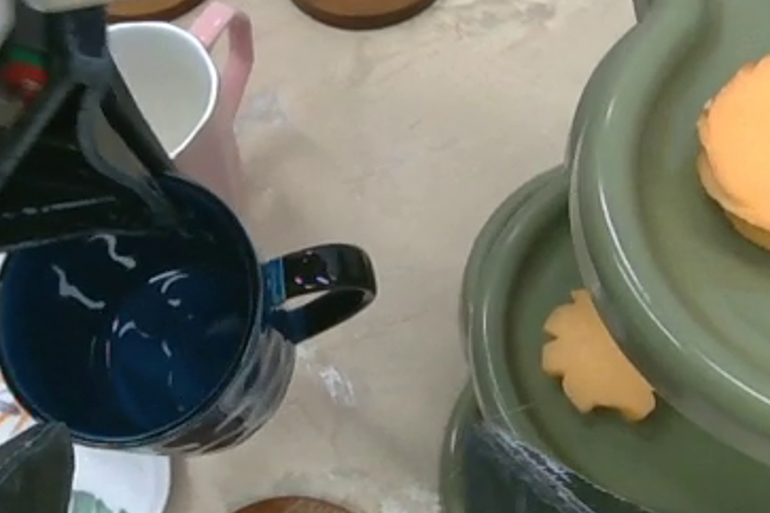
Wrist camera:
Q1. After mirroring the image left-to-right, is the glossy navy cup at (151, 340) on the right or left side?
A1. right

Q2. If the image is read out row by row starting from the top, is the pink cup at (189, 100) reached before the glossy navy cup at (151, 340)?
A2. yes

